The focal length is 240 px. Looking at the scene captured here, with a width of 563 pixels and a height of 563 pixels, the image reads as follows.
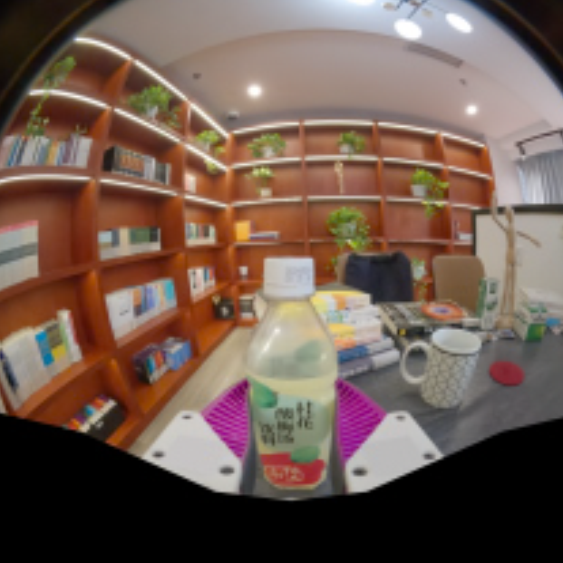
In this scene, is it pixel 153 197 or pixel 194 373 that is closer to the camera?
pixel 153 197

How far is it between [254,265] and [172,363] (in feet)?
4.854

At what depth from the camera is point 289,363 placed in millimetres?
105

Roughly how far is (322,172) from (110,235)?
6.899ft

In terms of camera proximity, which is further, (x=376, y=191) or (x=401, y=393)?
(x=376, y=191)

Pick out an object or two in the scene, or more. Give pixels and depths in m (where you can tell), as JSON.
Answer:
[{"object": "capped bottle", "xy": [292, 384], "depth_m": 0.103}, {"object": "desk", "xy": [518, 390]}, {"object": "mug", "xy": [447, 365], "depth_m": 0.226}, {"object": "bookshelves", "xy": [110, 199], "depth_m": 1.148}]

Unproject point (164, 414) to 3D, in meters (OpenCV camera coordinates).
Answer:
(-0.739, 0.821, 1.169)

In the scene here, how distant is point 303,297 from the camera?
0.116 m

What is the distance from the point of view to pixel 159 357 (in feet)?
4.812

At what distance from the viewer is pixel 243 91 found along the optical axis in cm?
171.3

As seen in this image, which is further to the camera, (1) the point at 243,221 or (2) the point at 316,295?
(1) the point at 243,221

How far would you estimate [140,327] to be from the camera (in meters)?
1.261

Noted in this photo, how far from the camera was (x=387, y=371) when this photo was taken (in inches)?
13.98

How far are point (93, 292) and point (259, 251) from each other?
1.941 meters

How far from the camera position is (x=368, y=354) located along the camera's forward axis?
0.367 metres

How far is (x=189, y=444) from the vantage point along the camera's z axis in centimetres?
7.0

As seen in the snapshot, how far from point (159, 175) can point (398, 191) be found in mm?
2325

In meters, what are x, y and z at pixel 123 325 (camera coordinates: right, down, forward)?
(-0.927, 0.249, 1.146)
